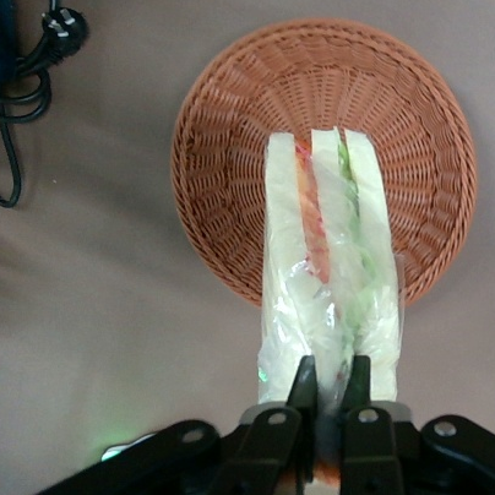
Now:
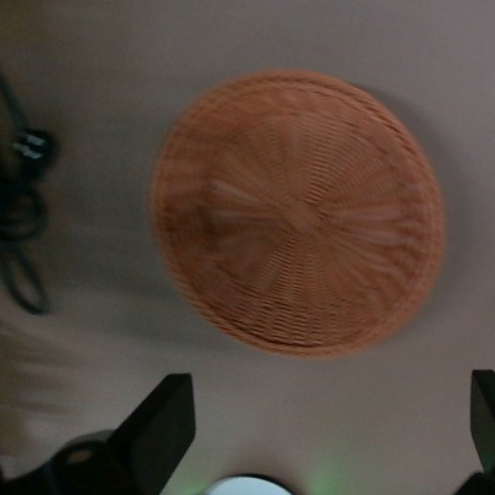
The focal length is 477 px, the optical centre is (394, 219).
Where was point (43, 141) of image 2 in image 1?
[74, 21]
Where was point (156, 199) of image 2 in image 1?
[186, 115]
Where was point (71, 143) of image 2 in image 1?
[103, 35]
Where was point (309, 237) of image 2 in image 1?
hidden
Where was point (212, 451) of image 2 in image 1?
[151, 397]
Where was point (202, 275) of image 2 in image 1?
[206, 208]
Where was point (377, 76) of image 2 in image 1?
[443, 60]
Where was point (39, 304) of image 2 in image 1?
[10, 196]
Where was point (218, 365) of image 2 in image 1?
[187, 308]
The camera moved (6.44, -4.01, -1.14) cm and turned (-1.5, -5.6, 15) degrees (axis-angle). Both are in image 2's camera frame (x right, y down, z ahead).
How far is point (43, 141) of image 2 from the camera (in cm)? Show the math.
In image 1: (74, 21)
Lens distortion: small
Corrected for the turn = (74, 21) rotated by (1.5, 5.6, -15) degrees = (96, 98)
Disparity in x = 96 - 43 = 53 px
Pixels from centre = 96 - 394 = -298 px
Depth = (focal length × move right - pixels from centre × move ahead) / disparity = (477 × 6.44 - (-298) × (-1.14)) / 53 = (3071.88 - 339.72) / 53 = 2732.16 / 53 = 51.6 cm
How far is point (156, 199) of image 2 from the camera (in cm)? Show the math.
In image 1: (186, 115)
Lens distortion: small
Corrected for the turn = (186, 115) rotated by (1.5, 5.6, -15) degrees = (218, 156)
Disparity in x = 218 - 156 = 62 px
Pixels from centre = 218 - 394 = -176 px
Depth = (focal length × move right - pixels from centre × move ahead) / disparity = (477 × 6.44 - (-176) × (-1.14)) / 62 = (3071.88 - 200.64) / 62 = 2871.24 / 62 = 46.3 cm
